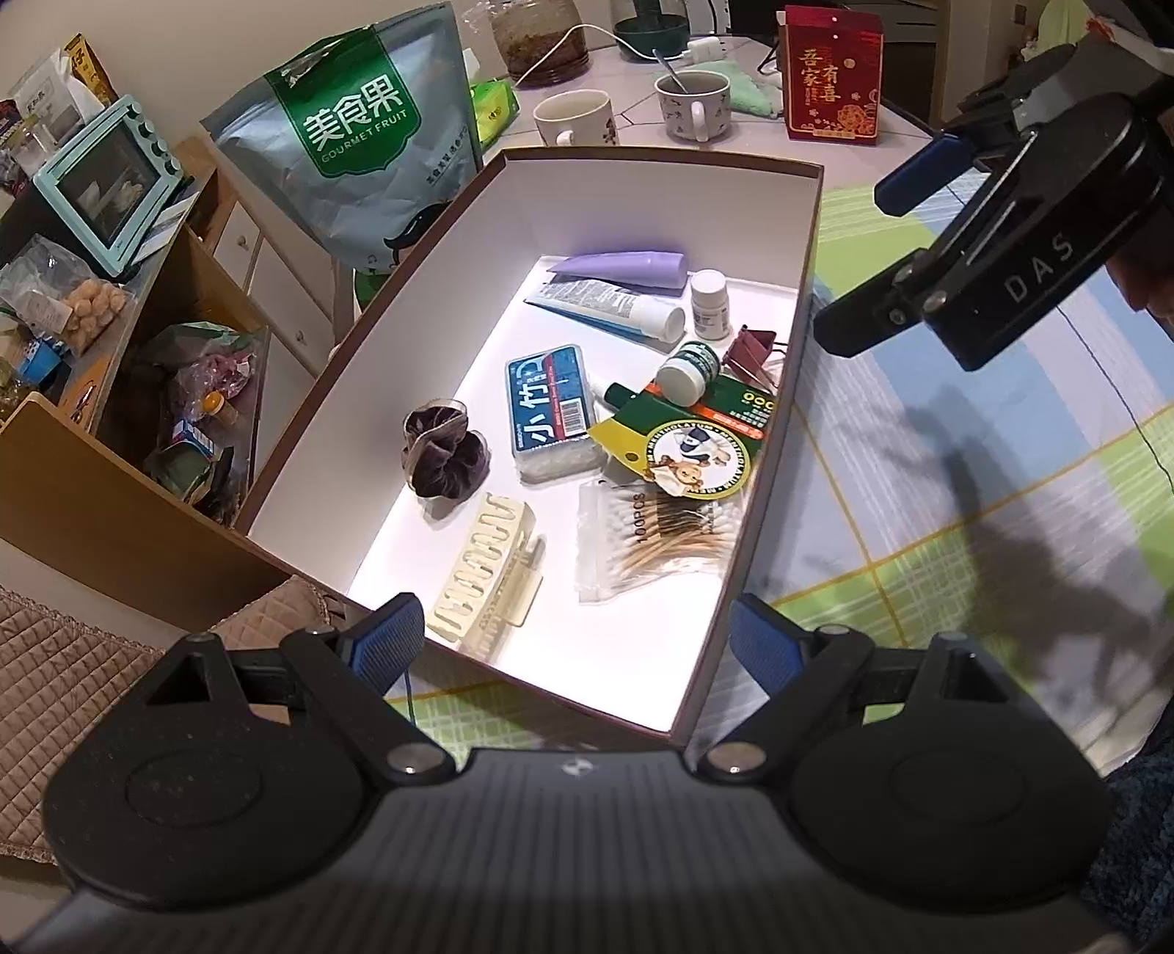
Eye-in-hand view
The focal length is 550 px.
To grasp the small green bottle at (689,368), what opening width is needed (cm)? Around 3.0 centimeters.
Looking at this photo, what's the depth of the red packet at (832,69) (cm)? Around 41.5 centimeters.
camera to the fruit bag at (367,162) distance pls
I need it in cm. Around 33.3 centimeters.
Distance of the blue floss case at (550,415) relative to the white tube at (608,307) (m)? Around 0.106 meters.
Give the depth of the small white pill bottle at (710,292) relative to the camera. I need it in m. Around 0.346 meters.
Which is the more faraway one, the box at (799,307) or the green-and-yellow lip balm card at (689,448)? The green-and-yellow lip balm card.
